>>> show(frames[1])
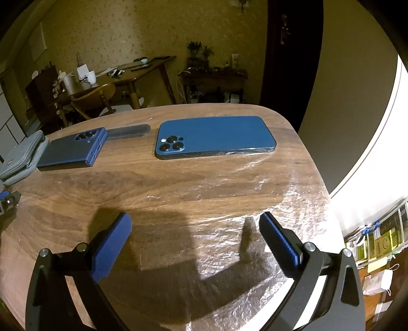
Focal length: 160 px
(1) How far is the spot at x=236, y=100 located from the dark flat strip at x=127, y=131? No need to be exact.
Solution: 129 centimetres.
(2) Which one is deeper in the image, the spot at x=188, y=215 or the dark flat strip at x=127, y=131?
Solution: The dark flat strip at x=127, y=131.
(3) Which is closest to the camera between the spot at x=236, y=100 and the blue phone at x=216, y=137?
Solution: The blue phone at x=216, y=137.
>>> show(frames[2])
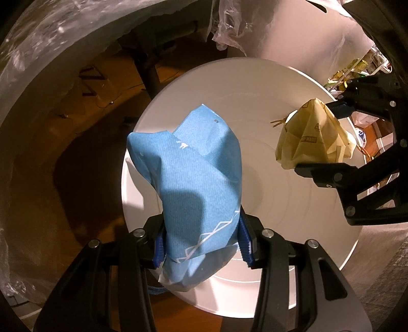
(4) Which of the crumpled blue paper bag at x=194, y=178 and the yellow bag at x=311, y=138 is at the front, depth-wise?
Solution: The crumpled blue paper bag.
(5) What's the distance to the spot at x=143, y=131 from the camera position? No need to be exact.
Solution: 13 centimetres.
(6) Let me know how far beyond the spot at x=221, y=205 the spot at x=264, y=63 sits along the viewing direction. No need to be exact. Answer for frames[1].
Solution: 96 centimetres.
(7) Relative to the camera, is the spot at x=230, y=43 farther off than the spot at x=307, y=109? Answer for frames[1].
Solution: Yes.
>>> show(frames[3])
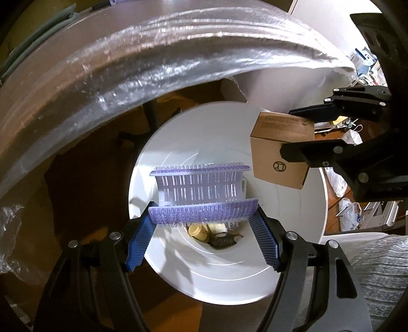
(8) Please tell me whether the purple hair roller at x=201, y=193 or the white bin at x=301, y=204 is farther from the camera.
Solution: The white bin.
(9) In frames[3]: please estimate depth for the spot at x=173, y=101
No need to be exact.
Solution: 103 centimetres.
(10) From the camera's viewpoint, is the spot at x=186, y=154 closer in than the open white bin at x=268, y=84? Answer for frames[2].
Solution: Yes.
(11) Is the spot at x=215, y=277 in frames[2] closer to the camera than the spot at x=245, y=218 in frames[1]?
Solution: No.
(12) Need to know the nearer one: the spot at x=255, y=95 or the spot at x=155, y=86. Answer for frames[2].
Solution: The spot at x=255, y=95.
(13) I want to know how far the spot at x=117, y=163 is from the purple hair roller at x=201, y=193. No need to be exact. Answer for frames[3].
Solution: 86 centimetres.
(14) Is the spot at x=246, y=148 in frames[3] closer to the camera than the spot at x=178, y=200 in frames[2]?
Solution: No.
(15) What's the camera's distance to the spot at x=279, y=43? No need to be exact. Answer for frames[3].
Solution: 8 centimetres.
